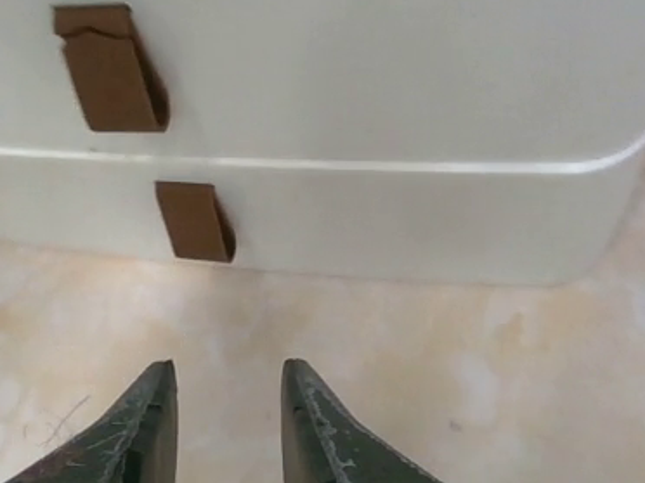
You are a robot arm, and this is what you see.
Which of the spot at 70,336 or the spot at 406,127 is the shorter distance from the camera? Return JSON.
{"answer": "spot at 406,127"}
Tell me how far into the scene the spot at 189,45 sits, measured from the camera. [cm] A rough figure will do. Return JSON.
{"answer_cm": 18}
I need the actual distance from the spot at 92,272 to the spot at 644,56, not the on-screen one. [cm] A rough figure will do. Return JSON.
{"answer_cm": 22}
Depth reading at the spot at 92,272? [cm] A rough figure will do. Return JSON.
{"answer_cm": 30}
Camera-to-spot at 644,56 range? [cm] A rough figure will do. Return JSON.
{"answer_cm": 17}
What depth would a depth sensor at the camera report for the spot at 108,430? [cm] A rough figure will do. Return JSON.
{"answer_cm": 10}
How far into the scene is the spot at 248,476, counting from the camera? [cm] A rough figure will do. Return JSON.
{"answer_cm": 26}
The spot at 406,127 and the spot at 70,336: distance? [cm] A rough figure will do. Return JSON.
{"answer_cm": 17}
